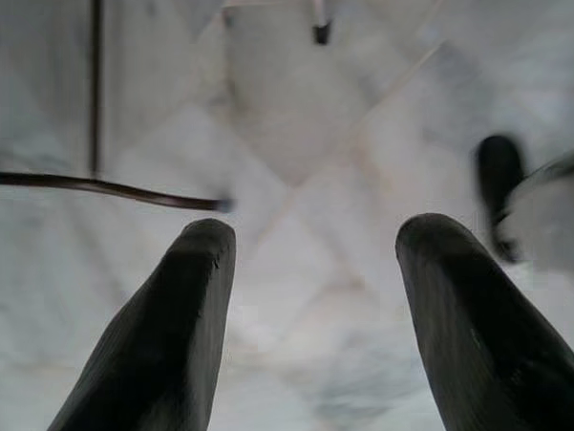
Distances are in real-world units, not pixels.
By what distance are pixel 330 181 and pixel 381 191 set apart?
8.2 centimetres

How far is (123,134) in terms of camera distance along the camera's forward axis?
80.2cm

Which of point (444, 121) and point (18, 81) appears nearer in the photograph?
point (444, 121)

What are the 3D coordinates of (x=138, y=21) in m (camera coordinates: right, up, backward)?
(-0.295, 0.385, -0.765)

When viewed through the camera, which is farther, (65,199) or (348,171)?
(65,199)

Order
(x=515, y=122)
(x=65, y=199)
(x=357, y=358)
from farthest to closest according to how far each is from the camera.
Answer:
(x=65, y=199) > (x=357, y=358) > (x=515, y=122)

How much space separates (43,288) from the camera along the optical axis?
89.6cm

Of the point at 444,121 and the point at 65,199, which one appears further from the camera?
the point at 65,199

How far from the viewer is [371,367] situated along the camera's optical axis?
0.656 meters

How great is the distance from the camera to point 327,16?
21.91 inches

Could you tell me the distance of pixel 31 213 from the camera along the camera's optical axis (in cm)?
87.7

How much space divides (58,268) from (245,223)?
0.487 m

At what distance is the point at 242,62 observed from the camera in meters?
0.648

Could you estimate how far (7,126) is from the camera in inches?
34.66

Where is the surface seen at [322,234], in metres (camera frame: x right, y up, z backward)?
(0.060, -0.032, -0.647)

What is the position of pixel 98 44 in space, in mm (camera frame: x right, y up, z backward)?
(-334, 304, -686)

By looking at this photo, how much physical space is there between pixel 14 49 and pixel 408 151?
883mm

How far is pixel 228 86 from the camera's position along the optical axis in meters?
0.668

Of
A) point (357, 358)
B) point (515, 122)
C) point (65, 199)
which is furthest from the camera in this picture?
point (65, 199)

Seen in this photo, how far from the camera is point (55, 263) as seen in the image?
87.2cm

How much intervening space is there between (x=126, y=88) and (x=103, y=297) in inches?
17.66

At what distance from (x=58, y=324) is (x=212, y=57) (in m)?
0.699

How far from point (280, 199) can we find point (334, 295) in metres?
0.189
